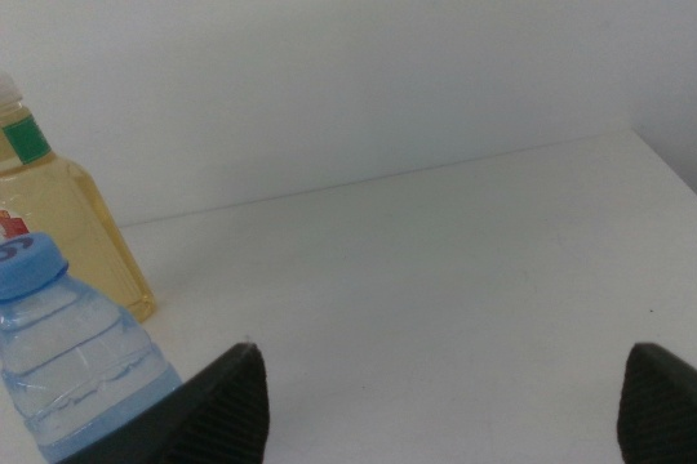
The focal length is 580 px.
### Robot, how far forward along the tool axis is the yellow juice bottle at x=58, y=212 from your fingertips? (in millimetres) Leave out the unit.
291

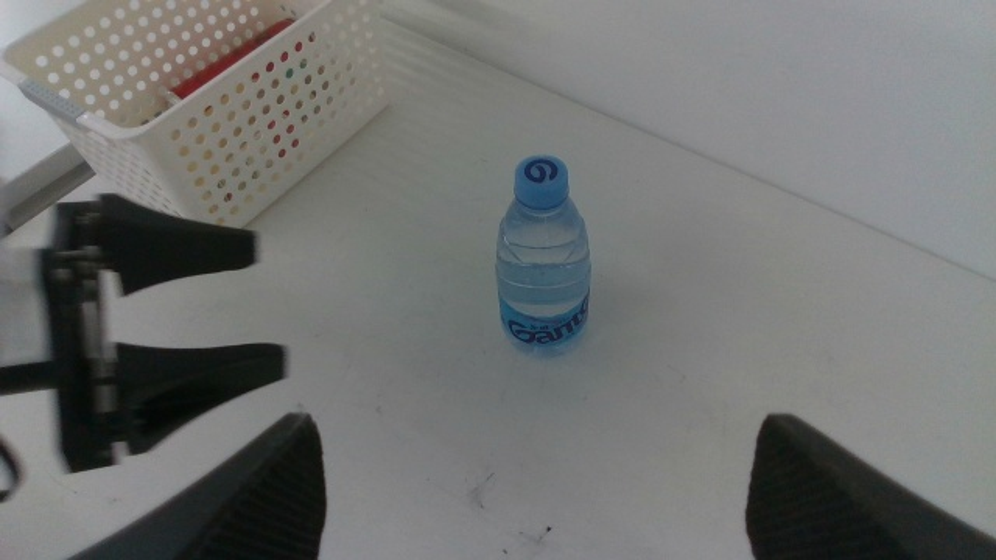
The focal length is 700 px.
### Robot, how far forward along the tool axis is the bottle at x=543, y=277 from your fingertips? (in millimetres) Leave out the unit.
323

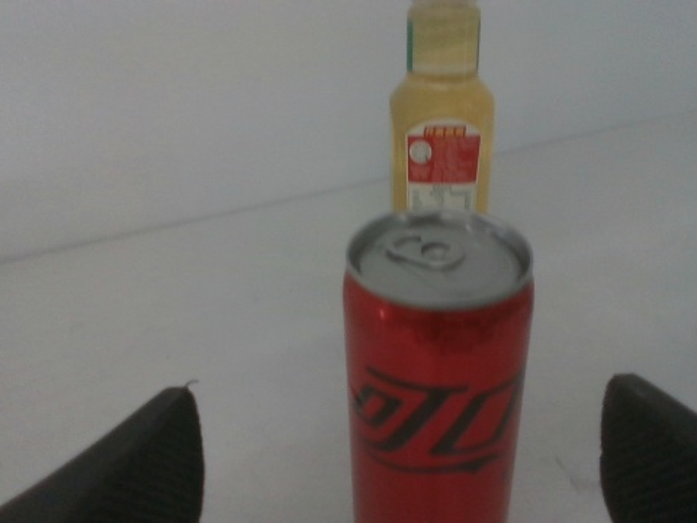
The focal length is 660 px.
### Robot, how far forward along the tool axis is the can at x=436, y=391 from your fingertips? (in millimetres) Leave out the unit.
47

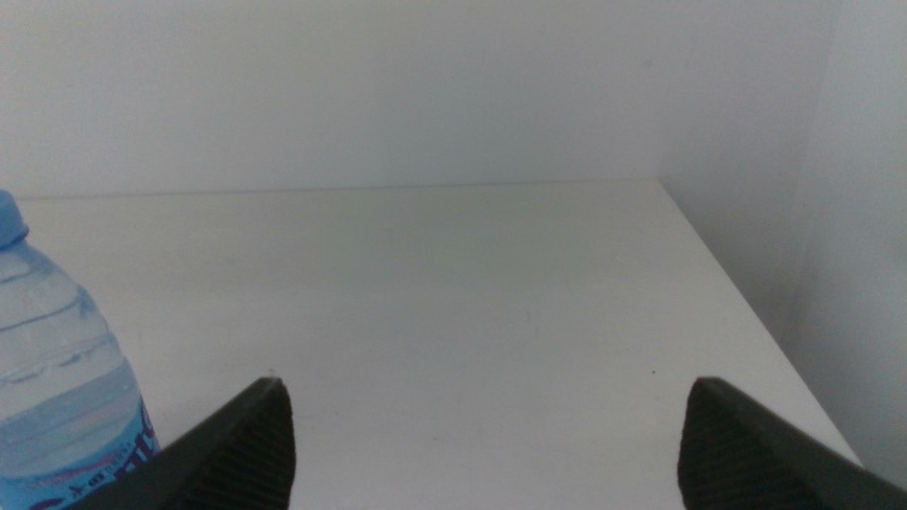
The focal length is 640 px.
### Robot, how far forward along the tool axis is the bottle at x=64, y=397 from your fingertips? (in millimetres) Leave out the unit.
106

